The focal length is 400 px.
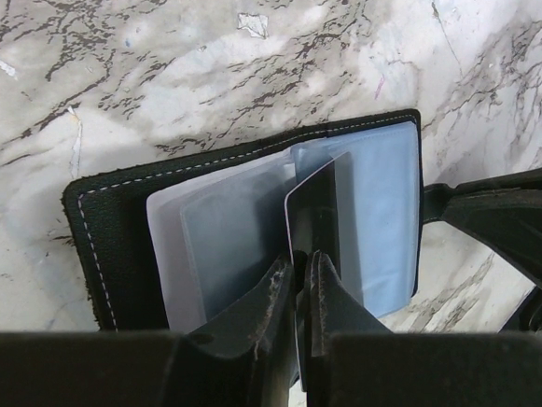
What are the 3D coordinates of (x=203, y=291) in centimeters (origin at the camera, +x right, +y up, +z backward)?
(-2.3, -3.1, -14.4)

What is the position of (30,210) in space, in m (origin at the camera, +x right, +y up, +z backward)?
(-0.066, -0.002, -0.121)

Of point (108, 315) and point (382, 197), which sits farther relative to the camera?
point (382, 197)

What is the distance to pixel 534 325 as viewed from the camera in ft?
1.03

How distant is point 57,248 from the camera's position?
0.13 meters

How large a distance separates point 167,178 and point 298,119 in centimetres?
5.6

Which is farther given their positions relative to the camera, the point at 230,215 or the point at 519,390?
the point at 230,215

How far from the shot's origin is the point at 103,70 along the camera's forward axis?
122 mm

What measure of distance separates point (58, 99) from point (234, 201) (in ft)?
0.19

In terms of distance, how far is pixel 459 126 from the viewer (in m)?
0.21

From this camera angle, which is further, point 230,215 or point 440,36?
point 440,36

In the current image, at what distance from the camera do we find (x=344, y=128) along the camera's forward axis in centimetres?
16.8

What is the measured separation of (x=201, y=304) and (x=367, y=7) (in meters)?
0.13

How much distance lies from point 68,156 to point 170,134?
0.03 metres

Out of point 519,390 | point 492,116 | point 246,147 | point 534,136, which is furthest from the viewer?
point 534,136

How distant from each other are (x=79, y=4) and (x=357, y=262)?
0.453ft

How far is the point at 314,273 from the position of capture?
0.12 metres

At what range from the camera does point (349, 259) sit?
0.18m

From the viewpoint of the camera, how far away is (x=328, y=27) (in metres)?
0.16

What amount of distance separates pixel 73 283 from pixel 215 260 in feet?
0.14

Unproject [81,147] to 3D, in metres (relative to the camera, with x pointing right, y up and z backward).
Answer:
(-0.054, 0.016, -0.124)

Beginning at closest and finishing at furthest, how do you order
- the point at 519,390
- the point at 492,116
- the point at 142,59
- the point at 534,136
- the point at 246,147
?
1. the point at 519,390
2. the point at 142,59
3. the point at 246,147
4. the point at 492,116
5. the point at 534,136

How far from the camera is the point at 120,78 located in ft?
0.41
